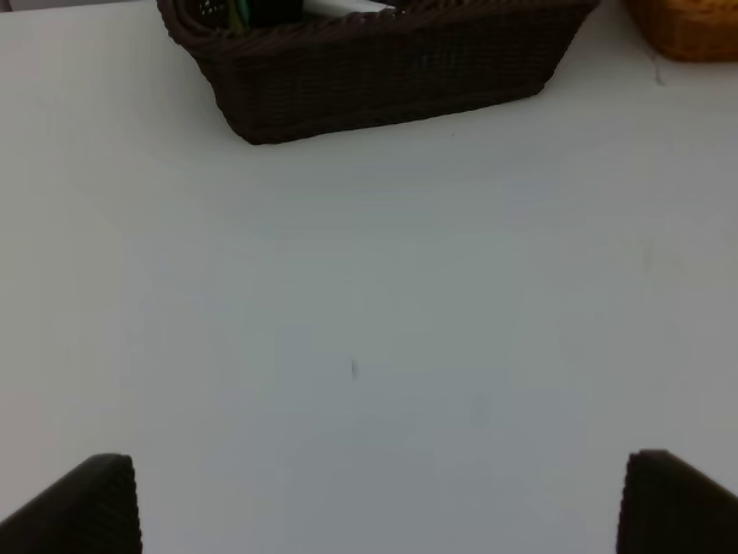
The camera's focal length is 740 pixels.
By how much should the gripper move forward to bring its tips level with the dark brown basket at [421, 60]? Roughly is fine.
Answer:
41 cm
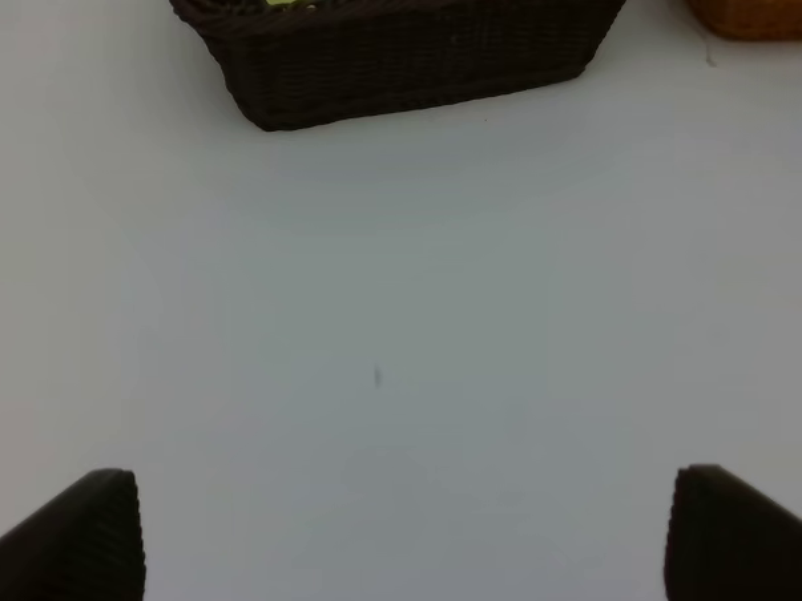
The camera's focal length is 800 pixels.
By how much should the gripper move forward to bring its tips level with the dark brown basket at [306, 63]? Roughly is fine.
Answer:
39 cm
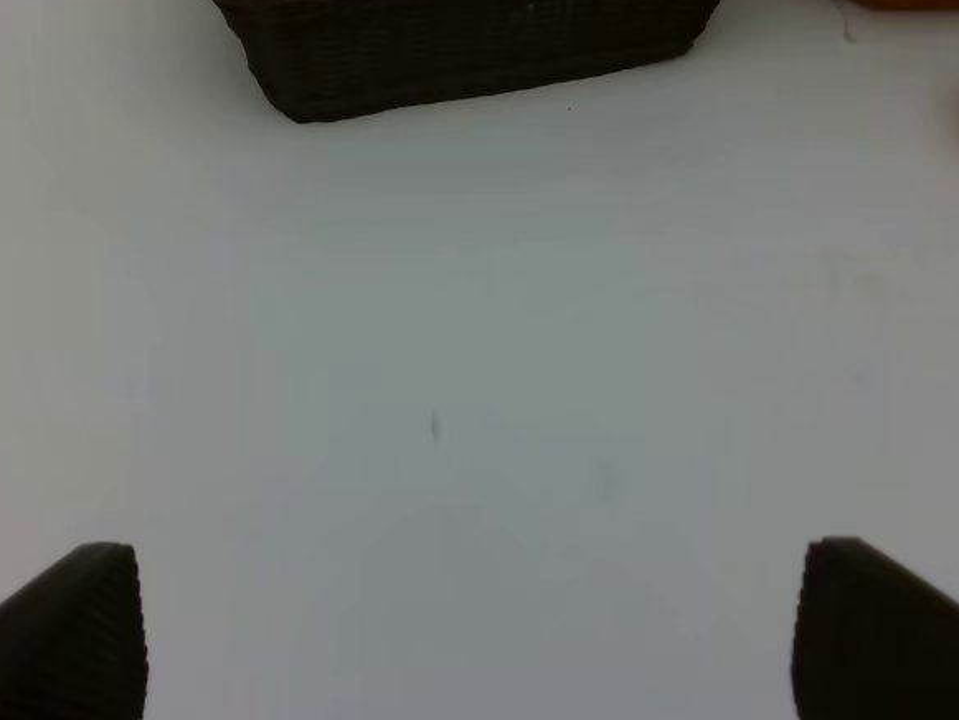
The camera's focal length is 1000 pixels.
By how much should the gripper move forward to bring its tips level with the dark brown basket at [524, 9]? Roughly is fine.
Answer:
41 cm
